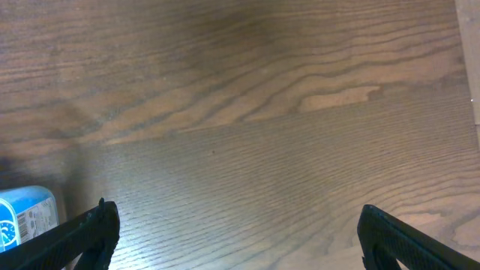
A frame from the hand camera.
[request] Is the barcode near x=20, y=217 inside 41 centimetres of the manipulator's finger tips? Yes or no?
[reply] Yes
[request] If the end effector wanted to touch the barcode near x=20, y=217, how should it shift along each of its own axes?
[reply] 17.5 centimetres to the left / 7.1 centimetres down / 7.5 centimetres forward
